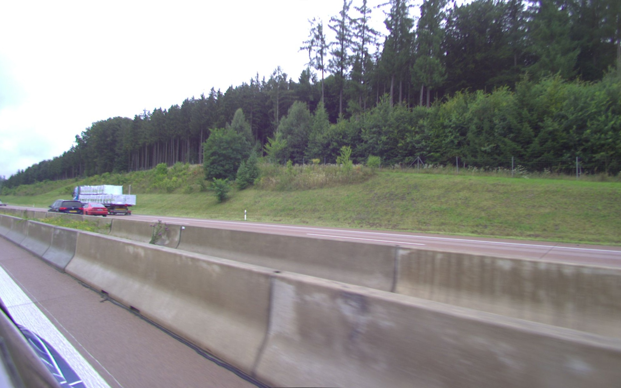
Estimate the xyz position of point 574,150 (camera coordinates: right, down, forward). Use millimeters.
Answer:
(23885, -3676, 28616)

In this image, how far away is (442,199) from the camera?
88.2 feet

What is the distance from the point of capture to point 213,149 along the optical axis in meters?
54.0

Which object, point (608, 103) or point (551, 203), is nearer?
point (551, 203)

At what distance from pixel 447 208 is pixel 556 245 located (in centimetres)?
1256

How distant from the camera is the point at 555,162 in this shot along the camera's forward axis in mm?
29664

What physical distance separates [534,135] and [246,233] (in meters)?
30.2

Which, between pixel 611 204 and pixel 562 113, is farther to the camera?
pixel 562 113

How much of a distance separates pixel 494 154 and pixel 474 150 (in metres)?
2.27

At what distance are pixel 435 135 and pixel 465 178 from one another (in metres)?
10.1

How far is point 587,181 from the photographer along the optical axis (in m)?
23.9

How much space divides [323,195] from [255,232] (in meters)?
20.7

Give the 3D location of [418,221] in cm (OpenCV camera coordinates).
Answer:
(873, 214, 2505)

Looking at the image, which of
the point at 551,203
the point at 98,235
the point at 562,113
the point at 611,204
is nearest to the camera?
the point at 98,235

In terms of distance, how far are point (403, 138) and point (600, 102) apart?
1917cm

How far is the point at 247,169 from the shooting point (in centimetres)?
4994

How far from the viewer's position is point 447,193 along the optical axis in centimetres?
2779

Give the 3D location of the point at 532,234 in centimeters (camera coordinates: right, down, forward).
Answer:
(1356, 243, 1931)

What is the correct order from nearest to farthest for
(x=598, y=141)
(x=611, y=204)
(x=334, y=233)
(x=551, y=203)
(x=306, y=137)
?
(x=334, y=233), (x=611, y=204), (x=551, y=203), (x=598, y=141), (x=306, y=137)

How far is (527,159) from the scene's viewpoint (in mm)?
30844

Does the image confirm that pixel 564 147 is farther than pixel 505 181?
Yes

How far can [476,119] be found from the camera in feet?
114

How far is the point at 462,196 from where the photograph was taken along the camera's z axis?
26418 millimetres
